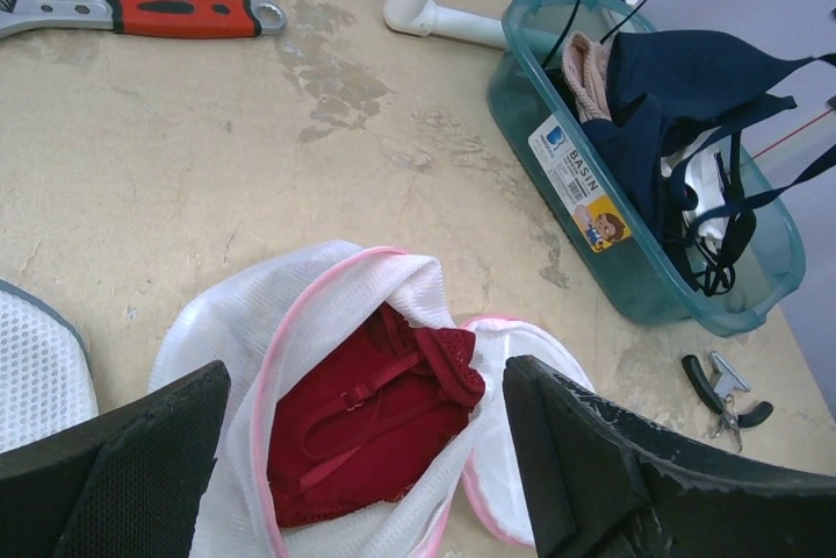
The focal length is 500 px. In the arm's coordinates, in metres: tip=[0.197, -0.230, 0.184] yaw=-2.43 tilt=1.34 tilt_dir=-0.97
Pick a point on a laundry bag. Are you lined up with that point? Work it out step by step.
Laundry bag: at (260, 308)
Where the gripper would land if lowered vertically: (272, 442)
Gap right in the image ≈ -0.017 m
Gap up in the image ≈ 0.068 m
Image right, in the arm's axes = (cos(yaw), sin(yaw)) = (cos(-2.43), sin(-2.43)) = (-0.757, -0.653)
Image up, in the arm's axes = (-sin(yaw), cos(yaw)) = (0.653, -0.757)
Move = gap right * image right + gap up * image up = -0.017 * (-0.757, -0.653) + 0.068 * (0.653, -0.757) = (0.057, -0.040) m
Goal = tip + move = (0.197, -0.230) + (0.057, -0.040) = (0.254, -0.270) m
Length of the move = sqrt(0.057^2 + (-0.040)^2) = 0.070 m
Lined up (within 0.02 m)? 0.070 >= 0.02, so no
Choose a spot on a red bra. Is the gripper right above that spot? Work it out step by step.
Red bra: at (376, 407)
Where the gripper would land if lowered vertically: (272, 442)
Gap right in the image ≈ 0.053 m
Gap up in the image ≈ 0.020 m
Image right, in the arm's axes = (cos(yaw), sin(yaw)) = (cos(-2.43), sin(-2.43)) = (-0.757, -0.653)
Image up, in the arm's axes = (-sin(yaw), cos(yaw)) = (0.653, -0.757)
Move = gap right * image right + gap up * image up = 0.053 * (-0.757, -0.653) + 0.020 * (0.653, -0.757) = (-0.027, -0.050) m
Goal = tip + move = (0.197, -0.230) + (-0.027, -0.050) = (0.170, -0.280) m
Length of the move = sqrt((-0.027)^2 + (-0.050)^2) = 0.057 m
Lined up (within 0.02 m)? 0.057 >= 0.02, so no
